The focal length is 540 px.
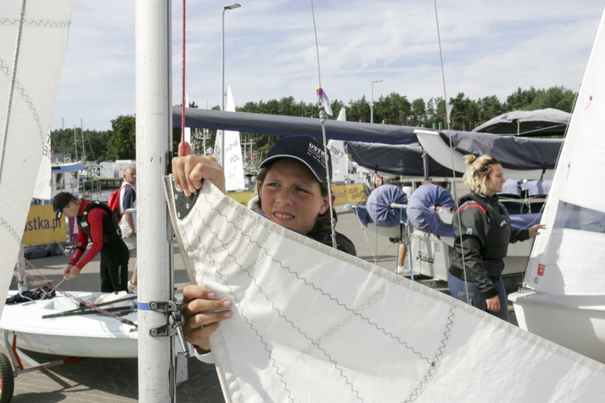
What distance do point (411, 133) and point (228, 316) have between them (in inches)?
282

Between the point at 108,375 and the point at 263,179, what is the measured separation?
440cm

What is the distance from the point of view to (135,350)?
4566 mm

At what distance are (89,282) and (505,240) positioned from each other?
25.6 ft

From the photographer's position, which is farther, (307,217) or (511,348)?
(307,217)

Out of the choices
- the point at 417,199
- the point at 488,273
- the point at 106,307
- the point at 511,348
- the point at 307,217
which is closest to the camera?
the point at 511,348

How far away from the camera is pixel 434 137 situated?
7.71 meters

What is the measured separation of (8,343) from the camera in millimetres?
4910

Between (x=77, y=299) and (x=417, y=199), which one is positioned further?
(x=417, y=199)

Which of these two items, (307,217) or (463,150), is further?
(463,150)

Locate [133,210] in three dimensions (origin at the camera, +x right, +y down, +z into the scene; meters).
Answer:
(-2.40, 0.13, 7.61)

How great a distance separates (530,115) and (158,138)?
11.1m

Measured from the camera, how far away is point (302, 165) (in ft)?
5.84

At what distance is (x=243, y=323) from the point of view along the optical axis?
121 cm

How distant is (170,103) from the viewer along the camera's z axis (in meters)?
1.29

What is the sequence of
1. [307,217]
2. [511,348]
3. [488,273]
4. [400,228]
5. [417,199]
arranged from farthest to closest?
[400,228] → [417,199] → [488,273] → [307,217] → [511,348]

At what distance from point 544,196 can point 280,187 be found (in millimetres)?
9196

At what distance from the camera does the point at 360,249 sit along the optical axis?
44.0 feet

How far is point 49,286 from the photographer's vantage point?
5.37 meters

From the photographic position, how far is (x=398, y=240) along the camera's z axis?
8492 mm

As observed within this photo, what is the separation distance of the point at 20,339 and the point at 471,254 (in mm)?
4064

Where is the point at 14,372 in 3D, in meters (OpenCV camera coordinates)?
(-2.57, 1.53, 4.79)

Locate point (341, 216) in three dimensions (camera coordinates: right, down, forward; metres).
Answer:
(1.62, 0.61, 22.45)
